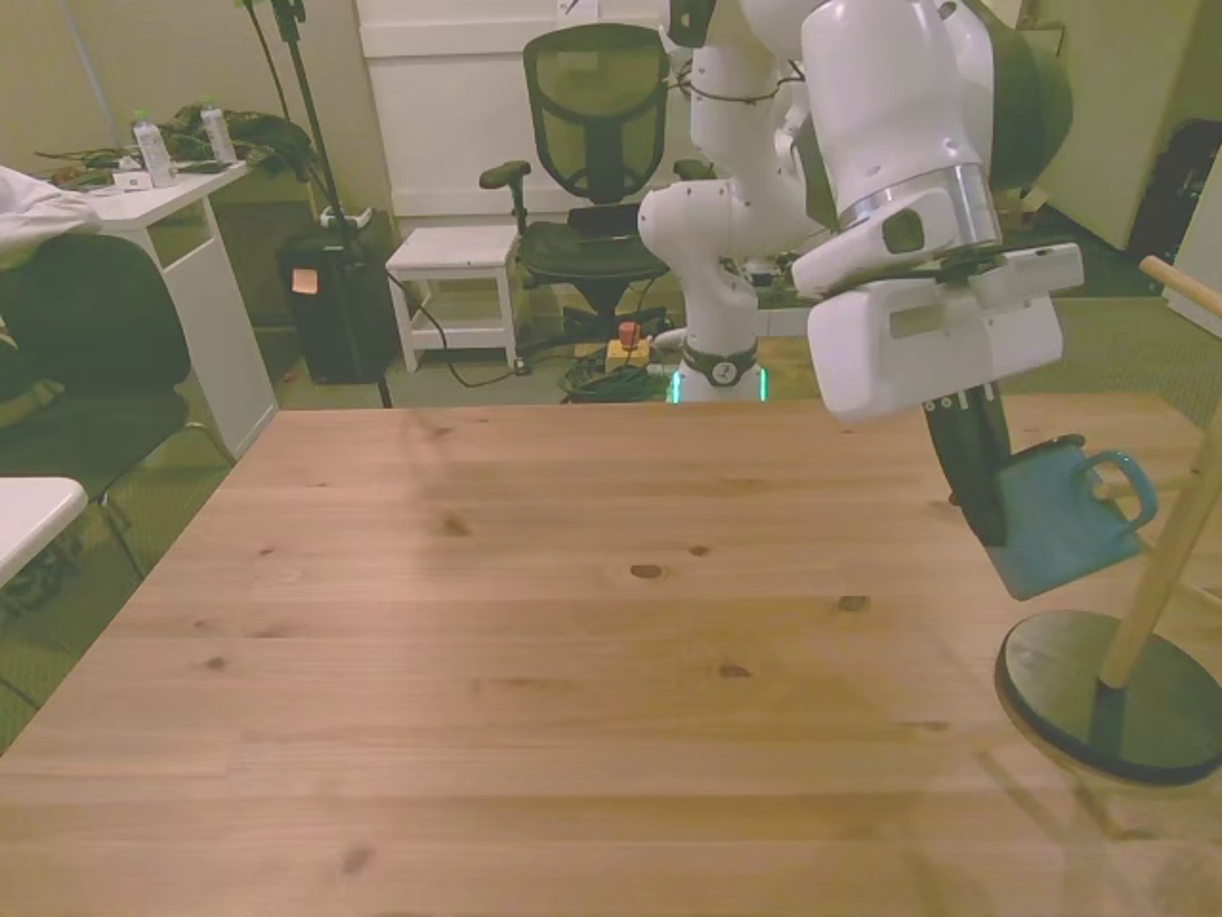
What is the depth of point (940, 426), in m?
0.47
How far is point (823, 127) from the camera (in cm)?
46.5
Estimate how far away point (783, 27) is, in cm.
65.0
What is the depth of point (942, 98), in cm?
43.0
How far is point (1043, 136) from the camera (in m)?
0.49
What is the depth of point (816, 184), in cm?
51.3
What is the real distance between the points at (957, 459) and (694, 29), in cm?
58.0
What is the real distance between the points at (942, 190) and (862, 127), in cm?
6.0
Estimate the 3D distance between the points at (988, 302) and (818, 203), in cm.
13.4
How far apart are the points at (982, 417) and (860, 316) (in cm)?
12.3
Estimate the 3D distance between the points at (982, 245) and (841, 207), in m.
0.09
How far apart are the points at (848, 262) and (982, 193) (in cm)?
9.7
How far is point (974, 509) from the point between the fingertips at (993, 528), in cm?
1.9
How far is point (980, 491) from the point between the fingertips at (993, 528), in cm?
3.1
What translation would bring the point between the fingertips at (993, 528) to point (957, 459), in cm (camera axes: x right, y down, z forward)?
-2.7, -4.3, -0.9
